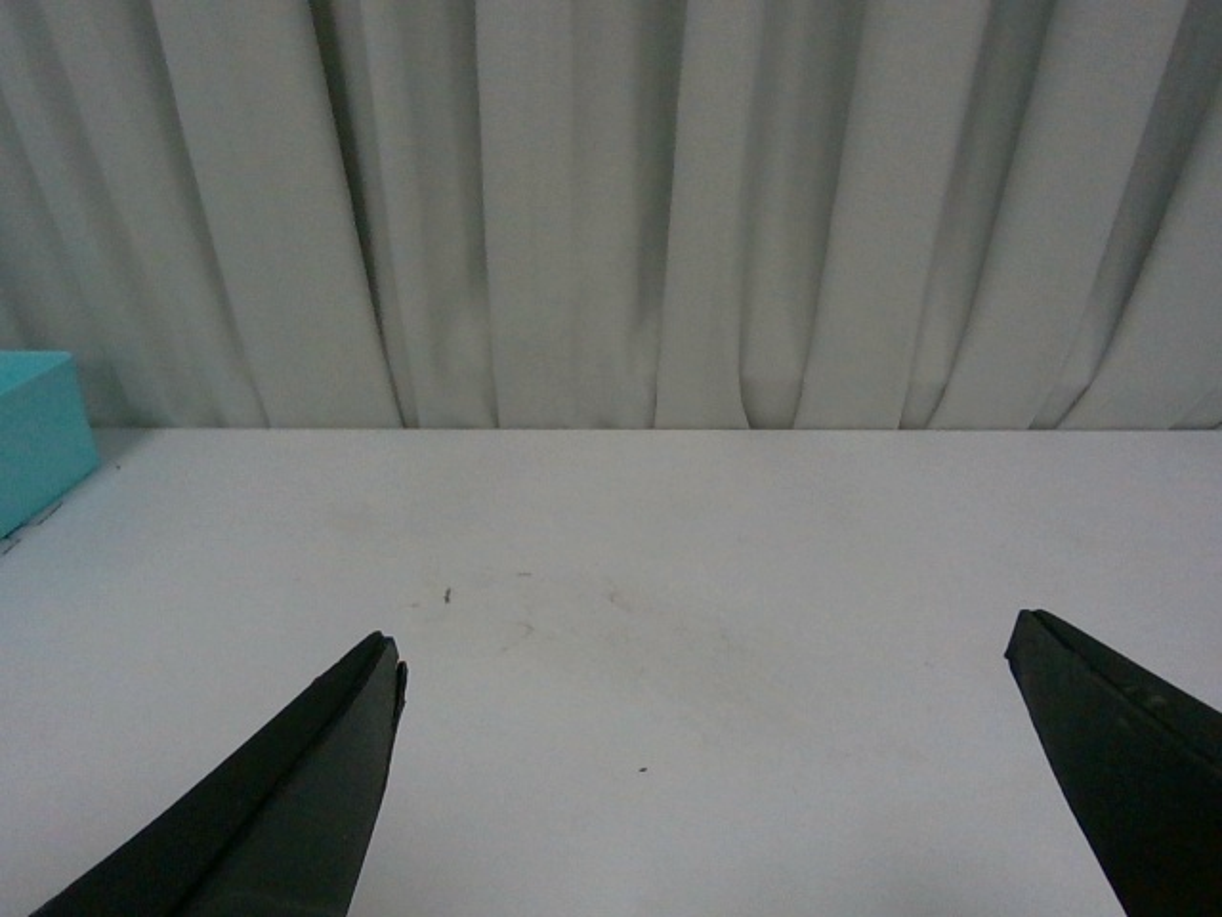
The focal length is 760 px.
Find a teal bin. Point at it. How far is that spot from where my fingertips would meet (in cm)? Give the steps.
Where the fingertips would meet: pixel (671, 638), depth ~ 10.0 cm
Teal bin: pixel (48, 449), depth ~ 59.4 cm
Ahead = object depth - fingertip depth = 59.4 - 10.0 = 49.4 cm
Right of the fingertips ~ -45.2 cm
Down from the fingertips ~ -3.6 cm
Total distance = sqrt(ahead**2 + right**2 + down**2) = sqrt(49.4**2 + (-45.2)**2 + (-3.6)**2) = 67.1 cm
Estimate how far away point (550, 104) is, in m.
0.522
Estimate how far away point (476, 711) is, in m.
0.430
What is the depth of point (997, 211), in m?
0.566
